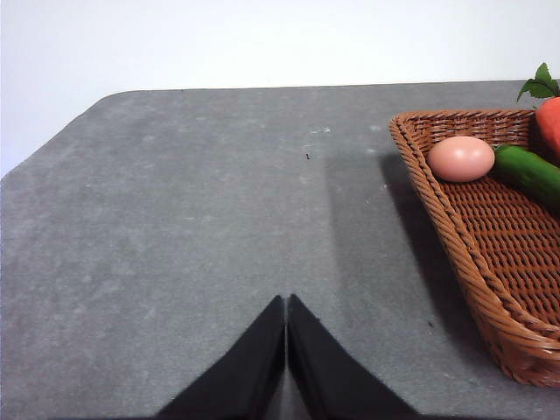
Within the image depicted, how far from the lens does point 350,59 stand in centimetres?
67.7

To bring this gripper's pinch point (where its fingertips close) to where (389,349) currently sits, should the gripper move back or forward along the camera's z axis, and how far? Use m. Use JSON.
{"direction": "forward", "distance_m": 0.121}

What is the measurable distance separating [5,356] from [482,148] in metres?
0.403

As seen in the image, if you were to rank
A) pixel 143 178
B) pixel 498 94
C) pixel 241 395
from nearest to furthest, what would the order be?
pixel 241 395
pixel 143 178
pixel 498 94

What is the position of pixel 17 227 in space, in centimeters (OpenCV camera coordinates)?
(-24.4, 1.6, 36.3)

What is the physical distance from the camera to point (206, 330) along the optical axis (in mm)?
261

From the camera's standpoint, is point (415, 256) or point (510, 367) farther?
point (415, 256)

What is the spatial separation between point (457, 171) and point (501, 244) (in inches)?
3.48

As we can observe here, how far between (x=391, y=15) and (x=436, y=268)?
49.4 cm

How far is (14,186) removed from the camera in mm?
429

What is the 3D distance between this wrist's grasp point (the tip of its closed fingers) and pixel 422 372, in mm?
148

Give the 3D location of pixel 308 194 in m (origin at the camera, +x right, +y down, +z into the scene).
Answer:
(0.022, -0.016, 0.398)

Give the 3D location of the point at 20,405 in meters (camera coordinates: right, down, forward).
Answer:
(-0.148, 0.109, 0.221)

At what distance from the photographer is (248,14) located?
0.642 meters

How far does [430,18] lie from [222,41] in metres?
0.338

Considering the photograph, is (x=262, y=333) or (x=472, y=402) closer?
(x=262, y=333)

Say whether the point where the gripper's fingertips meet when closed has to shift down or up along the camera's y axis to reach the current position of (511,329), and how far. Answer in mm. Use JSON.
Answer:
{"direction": "down", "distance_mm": 26}

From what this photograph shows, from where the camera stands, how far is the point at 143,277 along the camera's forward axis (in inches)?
12.00

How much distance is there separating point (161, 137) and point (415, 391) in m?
0.437

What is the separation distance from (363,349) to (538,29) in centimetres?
66.4

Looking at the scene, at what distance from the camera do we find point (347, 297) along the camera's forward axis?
0.923 feet

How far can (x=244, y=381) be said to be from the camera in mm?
76

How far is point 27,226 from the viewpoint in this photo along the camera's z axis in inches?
14.39

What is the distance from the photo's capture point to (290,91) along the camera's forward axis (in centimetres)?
68.5

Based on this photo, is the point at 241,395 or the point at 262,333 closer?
the point at 241,395

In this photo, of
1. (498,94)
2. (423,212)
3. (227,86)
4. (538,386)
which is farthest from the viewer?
(227,86)

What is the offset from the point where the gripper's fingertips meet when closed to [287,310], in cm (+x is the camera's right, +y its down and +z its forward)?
(-0.1, -0.1, -1.0)
